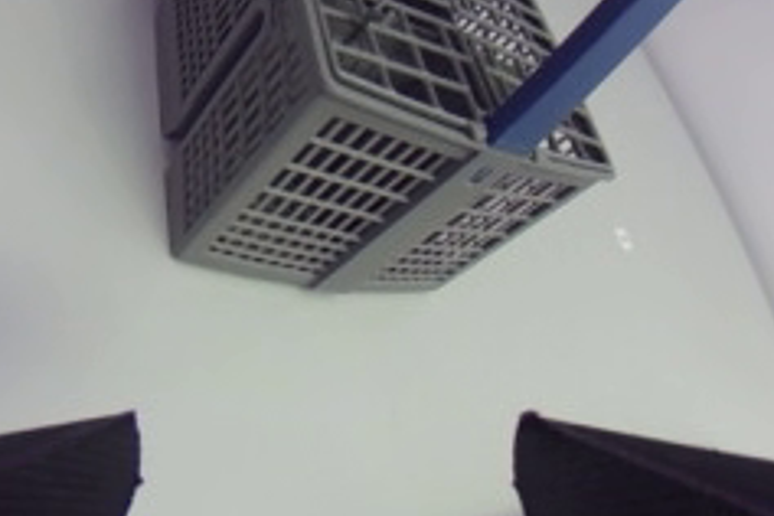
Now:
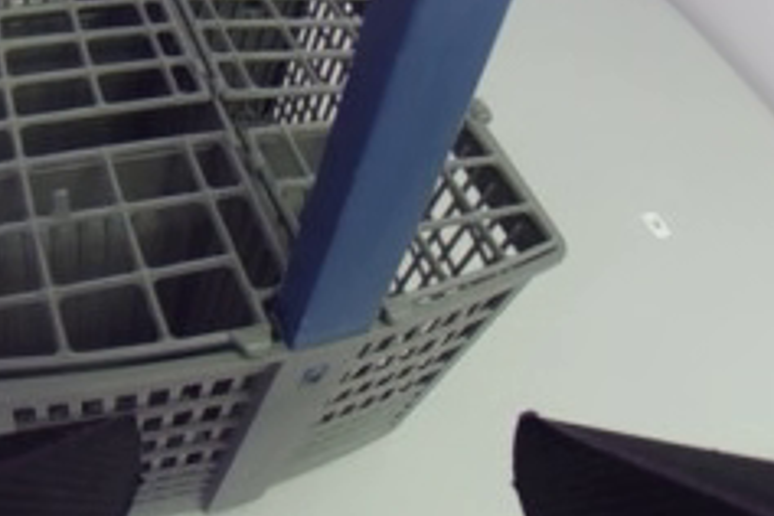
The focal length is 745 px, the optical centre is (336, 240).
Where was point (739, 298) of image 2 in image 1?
[662, 315]
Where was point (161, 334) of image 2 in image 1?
[435, 105]
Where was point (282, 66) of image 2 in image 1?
[473, 13]
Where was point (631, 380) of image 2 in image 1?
[581, 331]
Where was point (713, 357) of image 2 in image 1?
[637, 343]
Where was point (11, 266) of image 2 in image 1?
[345, 49]
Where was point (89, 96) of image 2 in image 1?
out of view
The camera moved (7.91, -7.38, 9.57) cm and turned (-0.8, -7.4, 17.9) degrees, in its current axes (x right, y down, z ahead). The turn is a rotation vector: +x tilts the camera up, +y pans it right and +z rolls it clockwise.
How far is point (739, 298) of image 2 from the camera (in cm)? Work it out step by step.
Match in image 1: (662, 315)
Lens distortion: too large to triangulate
Depth ≈ 39.0 cm
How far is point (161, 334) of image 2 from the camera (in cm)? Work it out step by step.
Match in image 1: (435, 105)
Lens distortion: small
Without the rotation = (435, 105) rotated by (0.8, 7.4, -17.9) degrees = (484, 52)
Parallax in x = 484 - 161 = 323 px
Pixels from centre = 484 - 336 = 148 px
Depth = (focal length · move right - pixels from centre · move ahead) / parallax = (745 · 7.91 - 148 · 9.57) / 323 = (5892.95 - 1416.36) / 323 = 4476.59 / 323 = 13.9 cm
